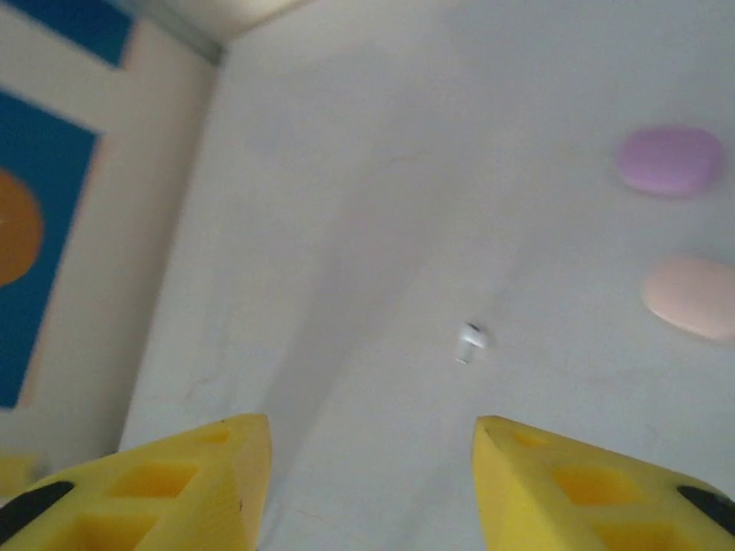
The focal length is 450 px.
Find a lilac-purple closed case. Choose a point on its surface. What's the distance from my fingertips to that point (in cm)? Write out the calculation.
Where the fingertips would meet: pixel (371, 436), depth ≈ 9.4 cm
Lilac-purple closed case: pixel (672, 158), depth ≈ 28.5 cm
Ahead = object depth - fingertip depth = 28.5 - 9.4 = 19.1 cm
Right of the fingertips ≈ 19.4 cm
Down from the fingertips ≈ -10.8 cm
Straight-line distance = √(ahead² + right² + down²) = √(19.1² + 19.4² + (-10.8)²) = 29.3 cm
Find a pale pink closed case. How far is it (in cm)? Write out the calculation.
Location: (695, 296)
Edge pixels: (687, 256), (687, 331)
Span in pixels = 331 - 256 = 75 px
True span ≈ 4.5 cm
Distance = focal length × true span / span in pixels = 450 × 4.5 / 75 = 27.0 cm
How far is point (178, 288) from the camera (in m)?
0.676
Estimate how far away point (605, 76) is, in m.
0.353
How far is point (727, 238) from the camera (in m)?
0.278
